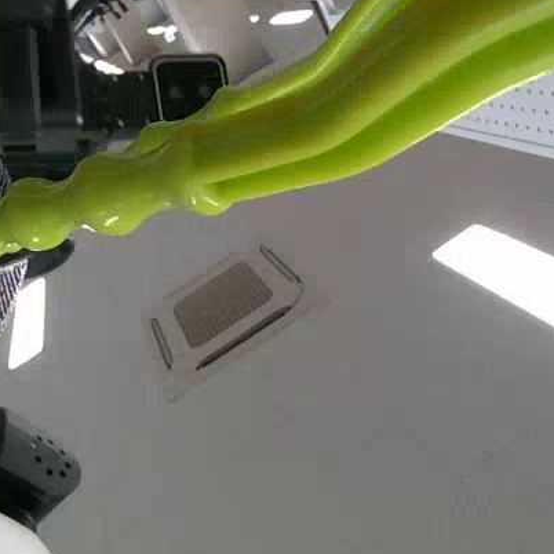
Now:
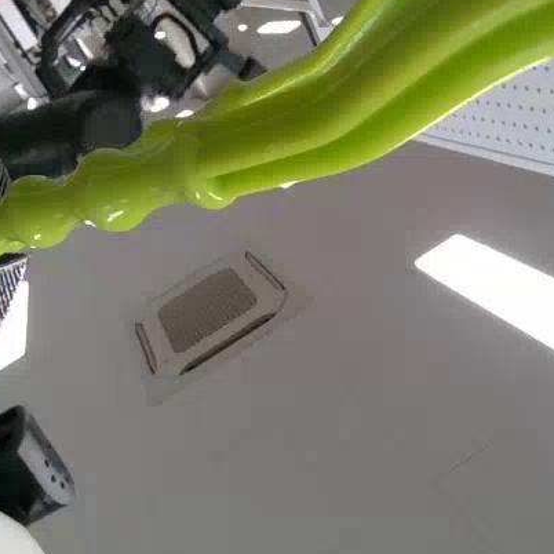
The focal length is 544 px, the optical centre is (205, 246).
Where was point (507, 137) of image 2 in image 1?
[527, 124]
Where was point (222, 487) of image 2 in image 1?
[240, 482]
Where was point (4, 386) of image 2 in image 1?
[26, 382]
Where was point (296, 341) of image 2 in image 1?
[313, 335]
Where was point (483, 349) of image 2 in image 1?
[504, 341]
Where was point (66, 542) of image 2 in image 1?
[86, 537]
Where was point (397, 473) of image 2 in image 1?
[417, 468]
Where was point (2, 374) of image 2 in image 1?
[19, 370]
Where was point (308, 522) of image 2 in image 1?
[326, 518]
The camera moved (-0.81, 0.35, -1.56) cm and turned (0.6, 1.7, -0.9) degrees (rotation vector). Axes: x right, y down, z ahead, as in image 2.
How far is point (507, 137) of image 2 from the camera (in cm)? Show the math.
Same point in image 1: (527, 124)
Lens distortion: small
With the camera's turn undone = (527, 124) rotated by (-0.6, -1.7, 0.9) degrees = (507, 137)
Disparity in x = 507 - 507 = 0 px, too small to triangulate
Depth by eye: about 63.8 cm
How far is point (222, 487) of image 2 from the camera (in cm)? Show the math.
Same point in image 1: (240, 482)
Lens distortion: small
With the camera's turn undone = (240, 482) rotated by (-0.6, -1.7, 0.9) degrees = (220, 489)
Disparity in x = 220 - 222 = -2 px, too small to triangulate
Depth by eye: about 212.5 cm
